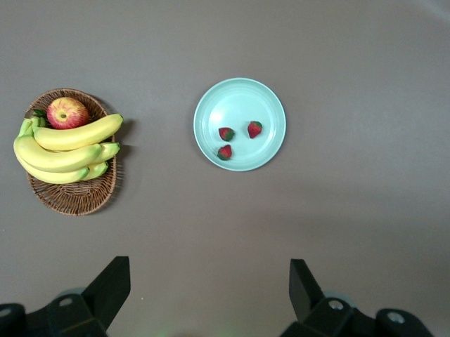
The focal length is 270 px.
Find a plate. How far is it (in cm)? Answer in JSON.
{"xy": [239, 99], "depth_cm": 59.4}
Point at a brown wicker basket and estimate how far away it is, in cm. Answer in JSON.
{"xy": [77, 201], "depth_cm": 62.3}
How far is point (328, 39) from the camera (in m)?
0.583
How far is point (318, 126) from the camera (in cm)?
60.8
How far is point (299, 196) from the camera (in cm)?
62.9
